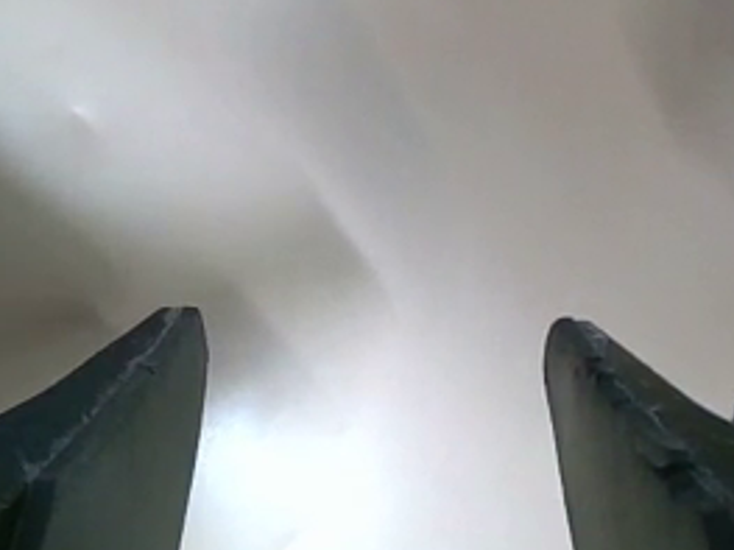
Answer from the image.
<question>Find the depth of point column 640, row 319. Tell me briefly.</question>
<answer>Point column 640, row 319 appears at a camera distance of 21.7cm.</answer>
<question>In this image, which is closer: point column 238, row 478 or point column 654, row 492? Use a full sentence.</question>
<answer>Of point column 238, row 478 and point column 654, row 492, the one in front from the camera's view is point column 654, row 492.</answer>
<question>camera to point column 612, row 149 distance pls
Use a full sentence.</question>
<answer>The z-distance from the camera to point column 612, row 149 is 20.5cm.</answer>
